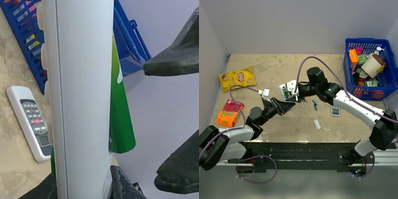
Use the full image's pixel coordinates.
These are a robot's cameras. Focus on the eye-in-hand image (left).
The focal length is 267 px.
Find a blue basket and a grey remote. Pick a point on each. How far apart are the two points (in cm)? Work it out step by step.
Blue basket: pixel (28, 3), depth ~ 51.2 cm
Grey remote: pixel (32, 122), depth ~ 43.3 cm
Offset across the image ~ 23.5 cm
Depth offset = 51.2 - 43.3 = 7.9 cm
Straight-line distance = sqrt(offset across the image**2 + depth offset**2) = sqrt(23.5**2 + 7.9**2) = 24.8 cm
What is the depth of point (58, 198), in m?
0.10
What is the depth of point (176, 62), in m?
0.08
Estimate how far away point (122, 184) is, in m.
0.11
